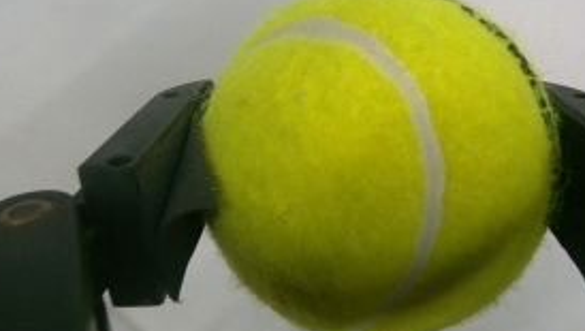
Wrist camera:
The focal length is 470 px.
Prompt: How far does the camera sit from the point at (272, 62)?
Response: From the viewpoint of this photo, the point at (272, 62) is 8 cm away.

Prompt: Distance of the fuzzy yellow-green tennis ball at (378, 154) from the lens?
Response: The distance from the camera to the fuzzy yellow-green tennis ball at (378, 154) is 7 cm.

Prompt: What is the direct line distance between the point at (577, 188) and the fuzzy yellow-green tennis ball at (378, 154)?
Response: The fuzzy yellow-green tennis ball at (378, 154) lies at a distance from the point at (577, 188) of about 4 cm.

Prompt: Tell me the distance from the viewpoint to the point at (577, 188).
Response: The camera sees the point at (577, 188) at a depth of 8 cm.

Prompt: Find the distance between the point at (165, 20) and the point at (88, 86).
Response: The real-world distance between the point at (165, 20) and the point at (88, 86) is approximately 4 cm.

Prompt: For the point at (88, 86) and the point at (383, 282), whose distance to the camera is larger?
Response: Of the point at (88, 86) and the point at (383, 282), the one sitting further away is the point at (88, 86).

Prompt: Identify whichever of the point at (165, 20) and the point at (248, 156) lies farther from the camera.
Response: Seen from the camera, of the point at (165, 20) and the point at (248, 156) the further one is the point at (165, 20).

Prompt: What's the depth of the point at (208, 329) in this frame?
Response: As far as I can tell, the point at (208, 329) is 21 cm from the camera.

